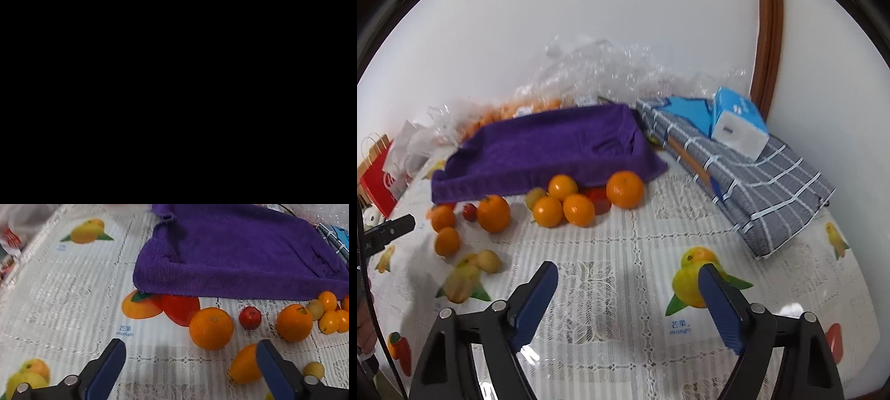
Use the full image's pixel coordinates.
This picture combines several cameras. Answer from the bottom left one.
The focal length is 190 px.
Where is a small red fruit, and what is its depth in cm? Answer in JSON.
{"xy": [250, 317], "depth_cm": 18.7}
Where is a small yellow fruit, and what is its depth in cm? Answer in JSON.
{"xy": [313, 369], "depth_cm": 15.3}
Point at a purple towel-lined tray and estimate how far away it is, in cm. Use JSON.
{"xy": [240, 256], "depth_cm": 27.1}
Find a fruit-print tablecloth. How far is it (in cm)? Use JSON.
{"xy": [71, 299], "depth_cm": 18.0}
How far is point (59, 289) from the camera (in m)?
0.185
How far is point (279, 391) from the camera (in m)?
0.074
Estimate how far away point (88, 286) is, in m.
0.196
